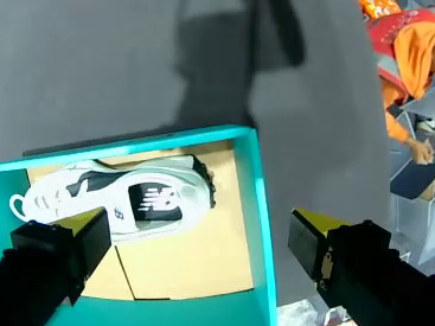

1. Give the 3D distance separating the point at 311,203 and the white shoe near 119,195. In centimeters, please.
Approx. 29.1 cm.
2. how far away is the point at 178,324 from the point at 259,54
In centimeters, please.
Approx. 43.7 cm.
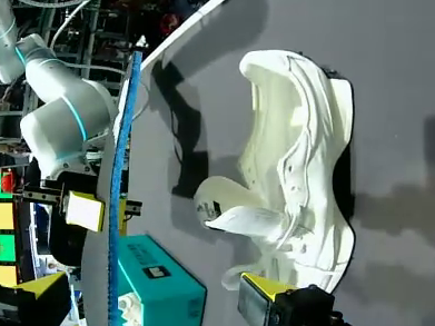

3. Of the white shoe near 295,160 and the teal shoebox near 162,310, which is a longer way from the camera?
The teal shoebox.
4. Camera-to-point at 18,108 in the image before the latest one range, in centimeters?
Approx. 33.6 cm.
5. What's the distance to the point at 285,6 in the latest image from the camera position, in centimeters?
Approx. 30.3 cm.
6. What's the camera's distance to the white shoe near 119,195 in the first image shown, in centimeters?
Approx. 26.6 cm.
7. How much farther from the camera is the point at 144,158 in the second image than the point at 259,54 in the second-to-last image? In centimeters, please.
43.3 cm.
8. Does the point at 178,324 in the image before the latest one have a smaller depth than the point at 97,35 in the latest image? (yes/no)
Yes.
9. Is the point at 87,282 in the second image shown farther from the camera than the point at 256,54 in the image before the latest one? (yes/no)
No.
